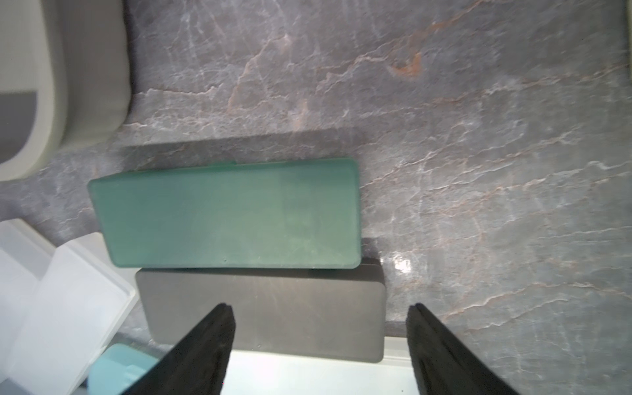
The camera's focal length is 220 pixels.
The displacement from the fingertips to the green case @ (232, 216) in the end-effector frame is 57 millimeters left, 9 millimeters up and 63 millimeters forward.
Looking through the camera, the charcoal case @ (264, 308) is about 164 millimeters away.
To center on the charcoal case @ (264, 308), the arm must translate left.
